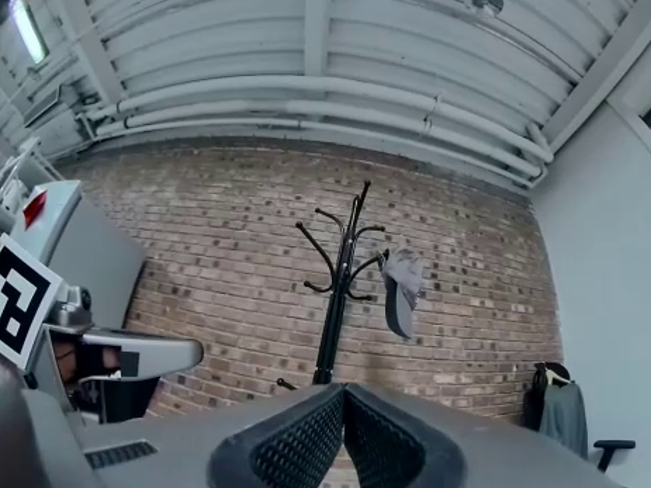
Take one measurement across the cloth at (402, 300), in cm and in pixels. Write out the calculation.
Physical size: about 24.0 cm
Edge pixels: (402, 249), (402, 336)
Size in pixels = 336 - 249 = 87 px
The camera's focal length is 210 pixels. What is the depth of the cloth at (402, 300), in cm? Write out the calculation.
Depth = focal length * physical size / size in pixels = 210 * 24.0 / 87 = 57.9 cm
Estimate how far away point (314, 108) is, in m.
1.12
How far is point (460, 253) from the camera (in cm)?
118.3
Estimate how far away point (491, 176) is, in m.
1.48
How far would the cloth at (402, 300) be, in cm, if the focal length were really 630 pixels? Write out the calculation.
Depth = focal length * physical size / size in pixels = 630 * 24.0 / 87 = 173.8 cm
